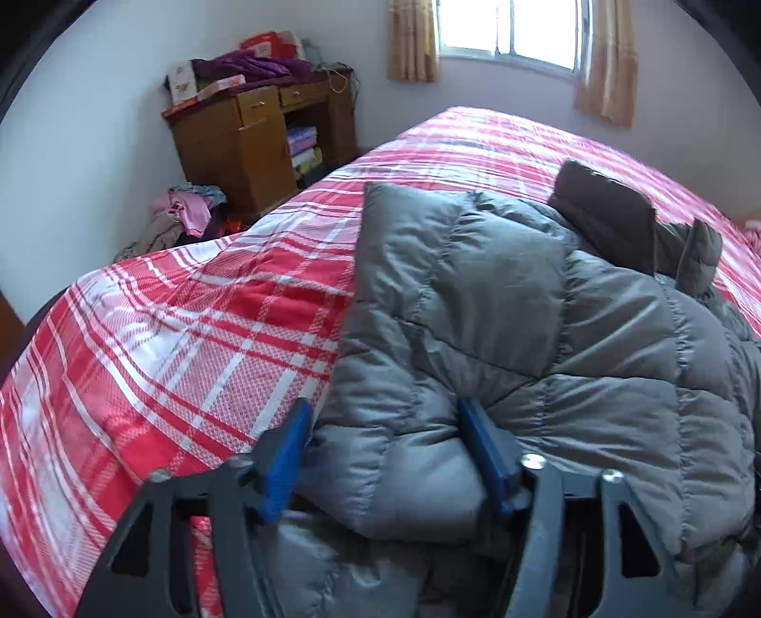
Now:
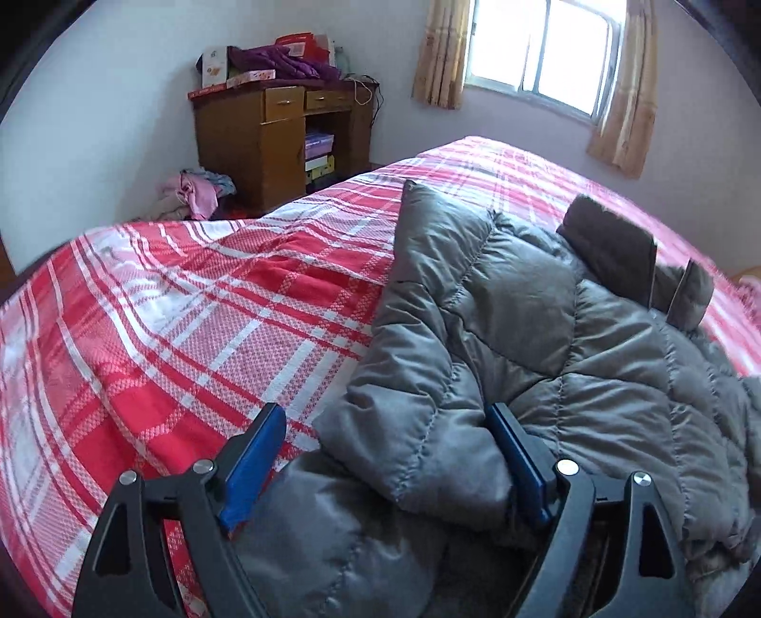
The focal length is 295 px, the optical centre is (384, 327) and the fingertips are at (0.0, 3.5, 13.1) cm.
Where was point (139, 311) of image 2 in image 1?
[134, 357]
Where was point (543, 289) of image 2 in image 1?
[524, 274]
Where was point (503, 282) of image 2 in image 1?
[475, 274]
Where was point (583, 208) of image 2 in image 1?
[571, 175]
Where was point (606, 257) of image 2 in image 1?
[601, 225]
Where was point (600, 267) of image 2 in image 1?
[596, 236]
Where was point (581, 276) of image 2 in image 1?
[574, 249]
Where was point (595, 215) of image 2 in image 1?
[584, 181]
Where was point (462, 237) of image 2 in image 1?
[422, 231]
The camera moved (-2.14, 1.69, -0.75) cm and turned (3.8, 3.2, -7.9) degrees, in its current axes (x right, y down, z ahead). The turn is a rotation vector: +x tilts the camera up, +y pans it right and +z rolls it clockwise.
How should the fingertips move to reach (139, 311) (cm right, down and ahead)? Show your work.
Same point in image 1: (134, 357)
Lens distortion: too large to triangulate
Depth by eye ≈ 15.0 cm
Right of the camera ≈ -16.9 cm
Down from the camera ≈ -1.1 cm
From the fingertips = (right, down, depth) − fingertips = (-16.9, -1.1, 15.0) − (0.0, 3.5, 13.1) = (-16.9, -4.6, 1.9) cm
Between the fingers? no
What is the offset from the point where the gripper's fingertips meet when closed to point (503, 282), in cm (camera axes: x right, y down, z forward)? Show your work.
Same point in image 1: (475, 274)
Lens distortion: too large to triangulate
Depth by eye ≈ 13.6 cm
Right of the camera ≈ 5.9 cm
Down from the camera ≈ -2.2 cm
From the fingertips = (right, down, depth) − fingertips = (5.9, -2.2, 13.6) − (0.0, 3.5, 13.1) = (5.9, -5.7, 0.5) cm
Between the fingers? no
